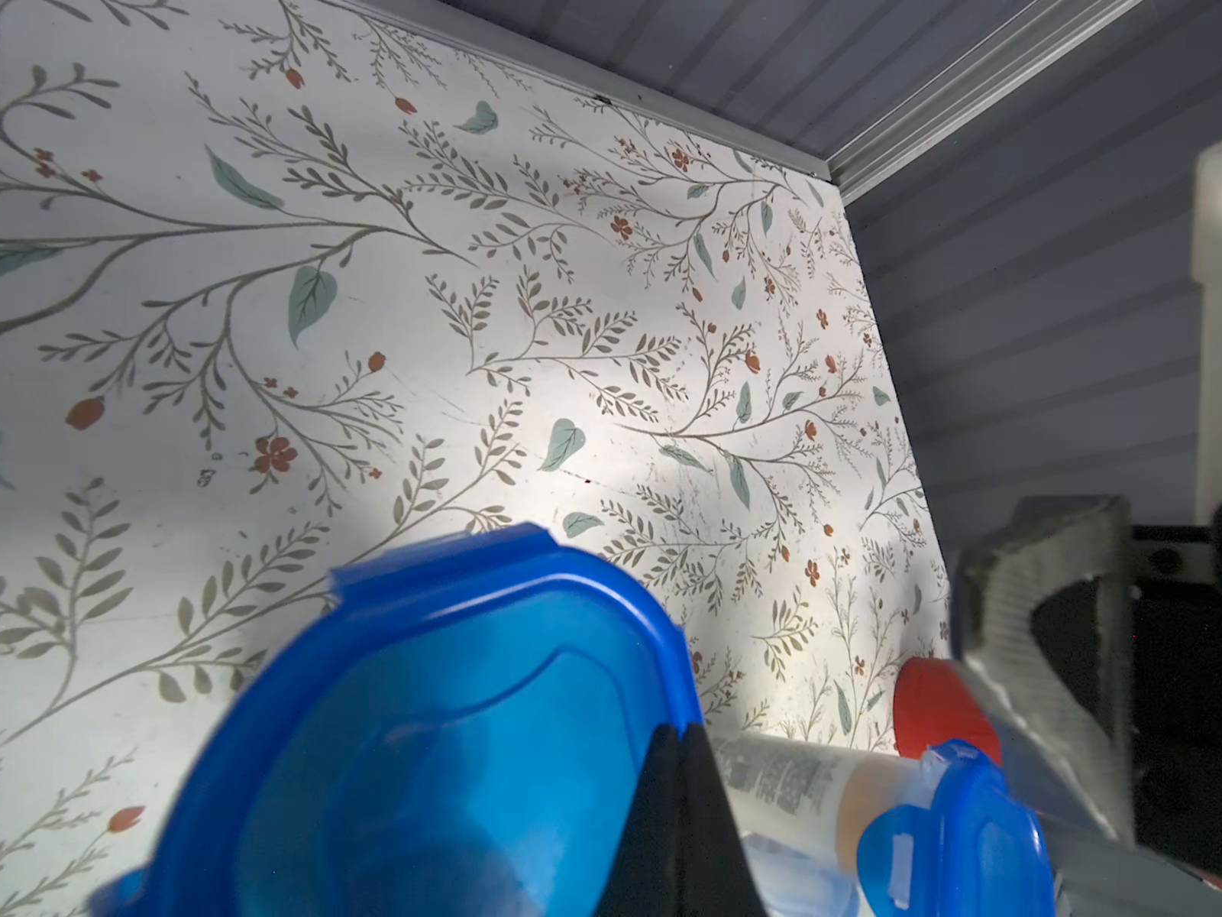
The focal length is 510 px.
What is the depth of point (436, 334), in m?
0.23
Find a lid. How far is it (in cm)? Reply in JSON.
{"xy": [453, 778], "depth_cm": 8.8}
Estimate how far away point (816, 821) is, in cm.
19.2
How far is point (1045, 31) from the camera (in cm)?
42.7
